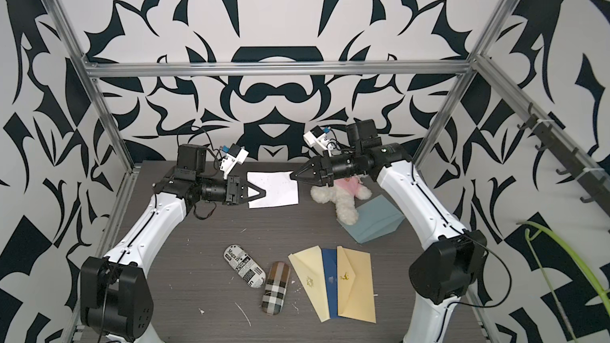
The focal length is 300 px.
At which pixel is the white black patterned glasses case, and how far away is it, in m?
(239, 260), 0.922 m
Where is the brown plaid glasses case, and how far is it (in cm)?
(274, 292), 85.9 cm
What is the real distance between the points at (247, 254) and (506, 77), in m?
0.871
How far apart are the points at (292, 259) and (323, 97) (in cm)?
55.4
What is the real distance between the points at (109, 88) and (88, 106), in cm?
9.1
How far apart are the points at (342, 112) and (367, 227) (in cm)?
41.7
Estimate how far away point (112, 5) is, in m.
0.813
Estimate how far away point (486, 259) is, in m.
0.900
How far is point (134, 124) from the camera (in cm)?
111.8
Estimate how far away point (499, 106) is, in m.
0.852
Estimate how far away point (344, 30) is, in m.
0.873
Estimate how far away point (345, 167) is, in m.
0.701
